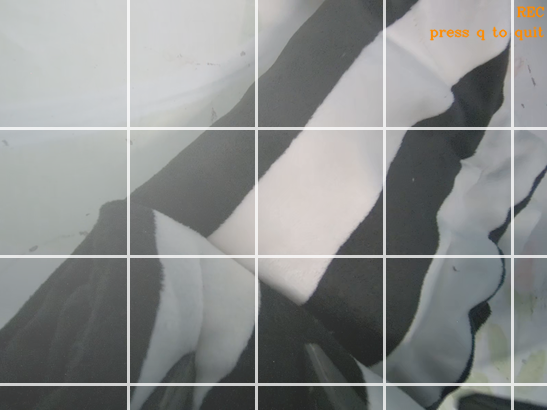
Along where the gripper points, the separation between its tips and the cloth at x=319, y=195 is 6.1 cm.
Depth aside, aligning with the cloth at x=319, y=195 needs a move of 3.9 cm to the right and 3.7 cm up.
